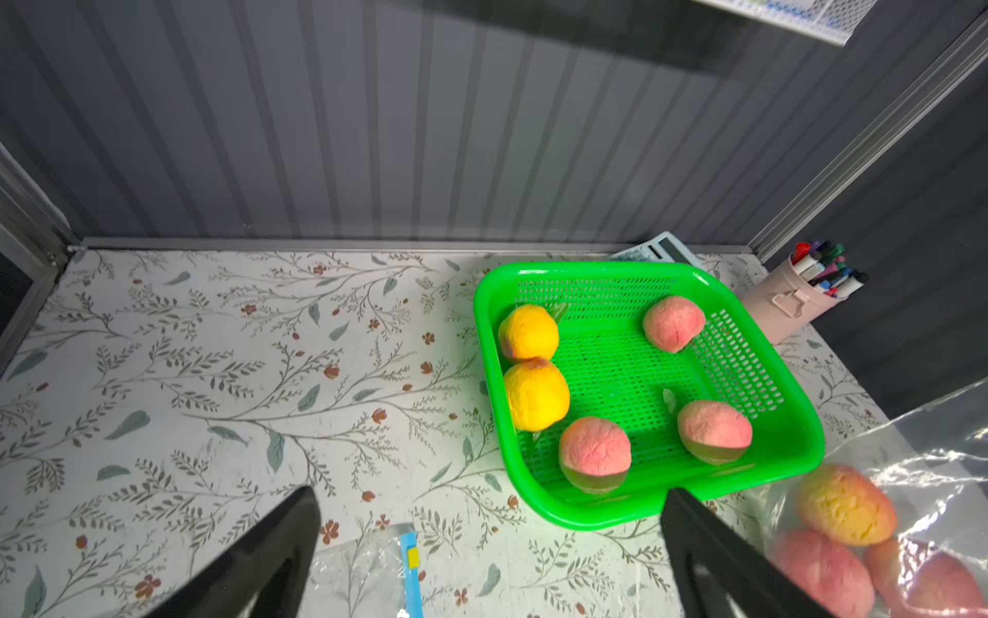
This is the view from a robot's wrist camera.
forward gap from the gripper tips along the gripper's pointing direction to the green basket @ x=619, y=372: 33 cm
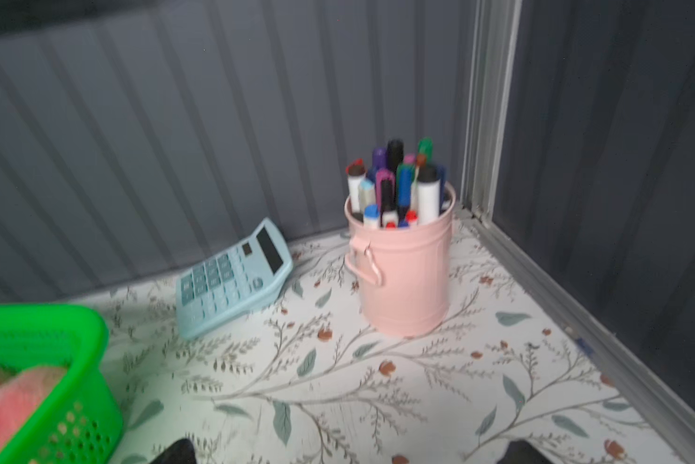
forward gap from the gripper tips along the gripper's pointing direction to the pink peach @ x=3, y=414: 10 cm
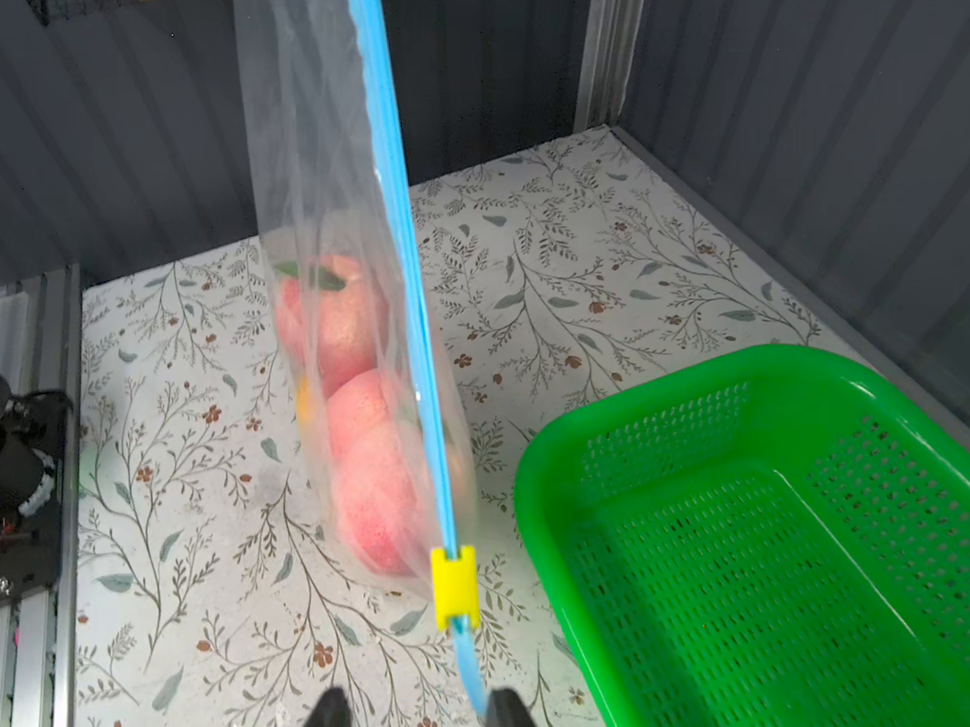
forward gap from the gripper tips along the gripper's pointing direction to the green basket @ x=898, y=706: 16 cm
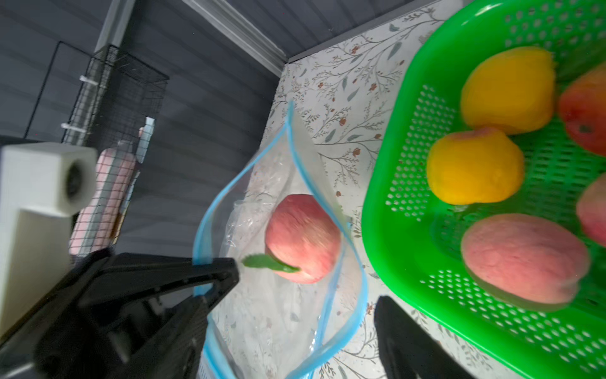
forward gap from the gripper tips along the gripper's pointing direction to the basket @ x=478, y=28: 17 cm
